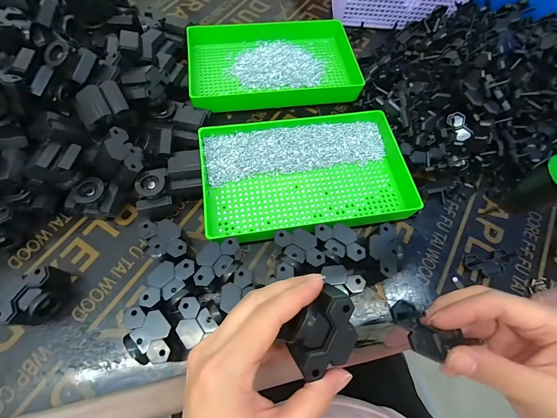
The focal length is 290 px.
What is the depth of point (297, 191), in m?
0.334
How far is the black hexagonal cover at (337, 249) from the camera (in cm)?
29.8
